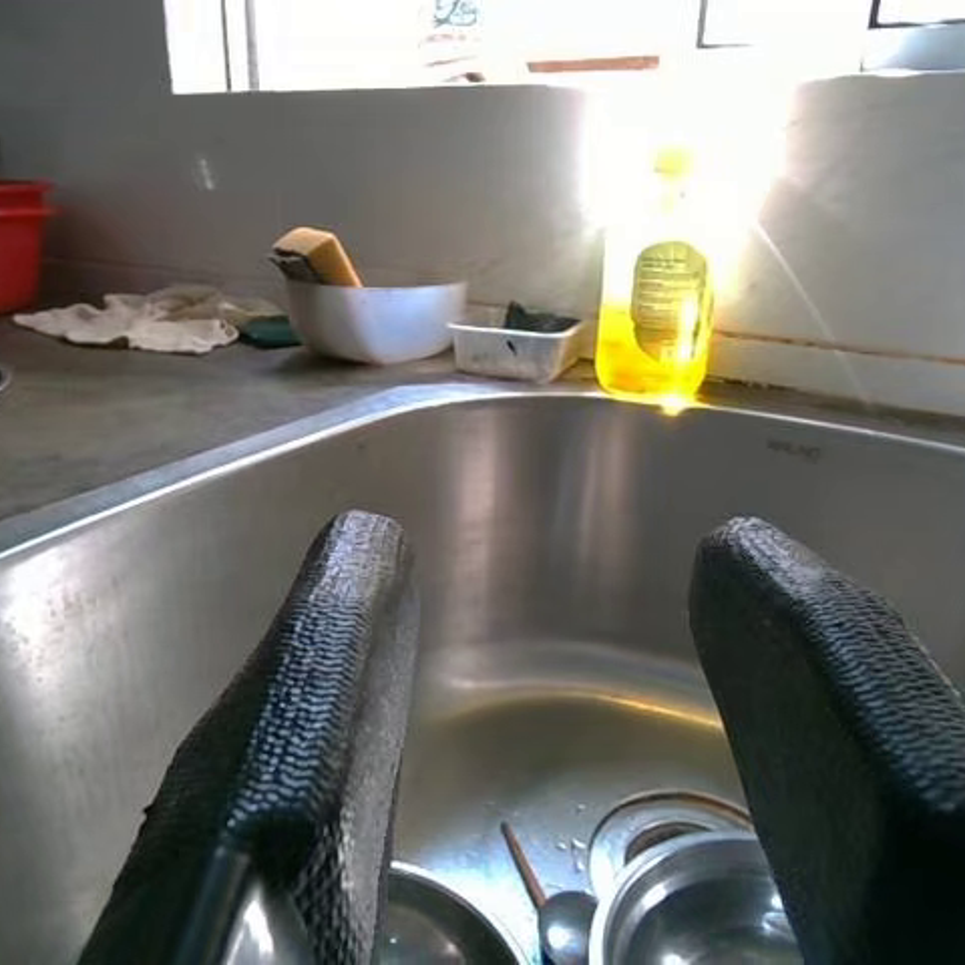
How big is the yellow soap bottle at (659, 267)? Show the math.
Physical size: about 14.8 cm
Endpoints: (648, 399), (670, 147)
Size in the image = sqrt((670 - 648)^2 + (399 - 147)^2) = 253 px
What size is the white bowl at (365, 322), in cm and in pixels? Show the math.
Physical size: about 11.4 cm
Endpoints: (292, 322), (455, 322)
Size in the image = 455 - 292 = 163 px
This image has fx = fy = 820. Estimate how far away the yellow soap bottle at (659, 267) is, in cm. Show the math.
Depth = focal length * physical size / size in the image = 820 * 14.8 / 253 = 48.0 cm
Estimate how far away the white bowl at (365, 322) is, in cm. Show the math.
Depth = focal length * physical size / size in the image = 820 * 11.4 / 163 = 57.3 cm
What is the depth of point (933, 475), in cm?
44.1
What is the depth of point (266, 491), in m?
0.384
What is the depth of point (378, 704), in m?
0.070
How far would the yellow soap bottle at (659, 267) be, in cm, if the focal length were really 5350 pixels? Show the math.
Depth = focal length * physical size / size in the image = 5350 * 14.8 / 253 = 313.0 cm
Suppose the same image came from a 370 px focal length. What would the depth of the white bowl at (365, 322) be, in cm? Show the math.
Depth = focal length * physical size / size in the image = 370 * 11.4 / 163 = 25.9 cm
